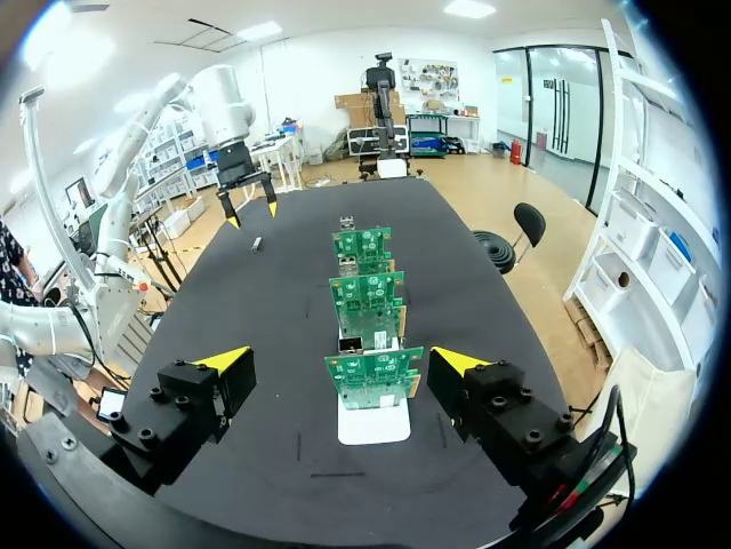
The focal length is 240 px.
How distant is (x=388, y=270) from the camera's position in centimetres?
29.8

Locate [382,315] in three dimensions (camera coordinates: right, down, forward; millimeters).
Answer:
(32, 49, 238)

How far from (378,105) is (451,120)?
88.67 inches

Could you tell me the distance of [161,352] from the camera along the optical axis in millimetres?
321

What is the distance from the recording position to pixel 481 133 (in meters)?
3.449

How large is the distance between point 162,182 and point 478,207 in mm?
3775

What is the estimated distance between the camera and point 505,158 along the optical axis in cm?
335.6

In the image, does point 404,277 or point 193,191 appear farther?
point 193,191

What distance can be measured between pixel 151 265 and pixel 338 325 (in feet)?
9.315

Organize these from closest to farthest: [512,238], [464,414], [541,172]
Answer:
[464,414]
[512,238]
[541,172]

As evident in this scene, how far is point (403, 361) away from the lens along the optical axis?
15.6 cm

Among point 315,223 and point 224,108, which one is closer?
point 224,108

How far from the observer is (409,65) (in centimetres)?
277.7

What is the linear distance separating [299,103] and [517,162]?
146.18 inches

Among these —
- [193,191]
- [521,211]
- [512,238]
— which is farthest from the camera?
[193,191]

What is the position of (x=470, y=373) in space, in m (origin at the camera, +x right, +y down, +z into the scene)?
(0.042, 0.037, 0.071)

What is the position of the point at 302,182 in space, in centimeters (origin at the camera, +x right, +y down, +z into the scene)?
(-61.4, -107.7, 290.9)

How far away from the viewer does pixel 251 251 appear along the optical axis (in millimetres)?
540

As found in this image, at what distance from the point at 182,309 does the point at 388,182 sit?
70.2 cm

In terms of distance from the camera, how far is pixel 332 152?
339.9 cm

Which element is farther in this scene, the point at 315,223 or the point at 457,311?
the point at 315,223

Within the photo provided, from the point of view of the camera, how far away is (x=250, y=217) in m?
0.686

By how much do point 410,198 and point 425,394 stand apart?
0.543 meters
